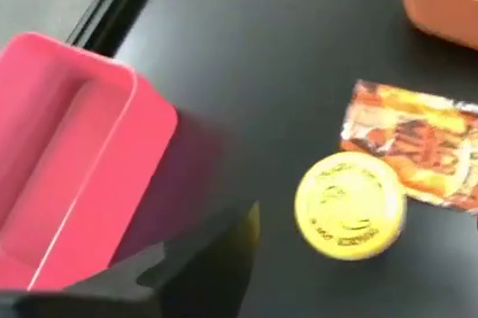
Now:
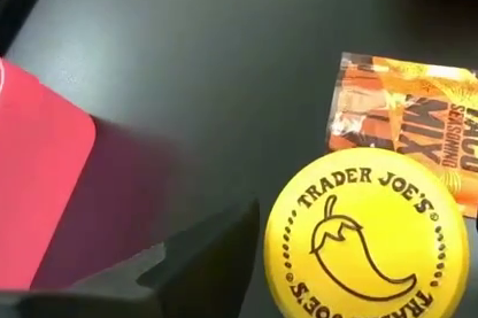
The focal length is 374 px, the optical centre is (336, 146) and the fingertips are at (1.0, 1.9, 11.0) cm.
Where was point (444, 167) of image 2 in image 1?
[419, 168]
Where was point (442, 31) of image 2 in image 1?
[433, 68]
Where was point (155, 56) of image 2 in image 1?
[221, 64]
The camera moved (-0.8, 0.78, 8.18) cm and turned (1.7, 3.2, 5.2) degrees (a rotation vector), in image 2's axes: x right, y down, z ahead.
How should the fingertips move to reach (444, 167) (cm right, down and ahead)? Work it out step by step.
Same point in image 1: (419, 168)
Lens distortion: small
Corrected for the turn = (419, 168) rotated by (-1.7, -3.2, -5.2) degrees = (400, 172)
Parallax in x = 400 − 444 = -44 px
Pixels from centre = 400 − 336 = 64 px
Depth = (focal length × move right − pixels from centre × move ahead) / parallax = (374 × (-0.8) − 64 × 8.18) / (-44) = (-299.2 − 523.52) / (-44) = -822.72 / (-44) = 18.7 cm
Right of the camera = (x − centre x) × depth / focal length = (444 − 336) × 18.7 / 374 = 5.4 cm
Down from the camera = (y − centre y) × depth / focal length = (167 − 146) × 18.7 / 374 = 1.1 cm
Offset = (right, down, depth) − fingertips = (5.4, 1.1, 18.7) − (1.0, 1.9, 11.0) = (4.4, -0.8, 7.7) cm
Between the fingers? no
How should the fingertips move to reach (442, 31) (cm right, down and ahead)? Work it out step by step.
Same point in image 1: (433, 68)
Lens distortion: small
Corrected for the turn = (433, 68) rotated by (-1.7, -3.2, -5.2) degrees = (404, 73)
Parallax in y = 73 − 31 = 42 px
Pixels from centre = 73 − 146 = -73 px
Depth = (focal length × move down − pixels from centre × move ahead) / parallax = (374 × 0.78 − (-73) × 8.18) / 42 = (291.72 − (-597.14)) / 42 = 888.86 / 42 = 21.2 cm
Right of the camera = (x − centre x) × depth / focal length = (442 − 336) × 21.2 / 374 = 6.0 cm
Down from the camera = (y − centre y) × depth / focal length = (31 − 146) × 21.2 / 374 = -6.5 cm
Offset = (right, down, depth) − fingertips = (6.0, -6.5, 21.2) − (1.0, 1.9, 11.0) = (5.0, -8.4, 10.2) cm
Between the fingers? no
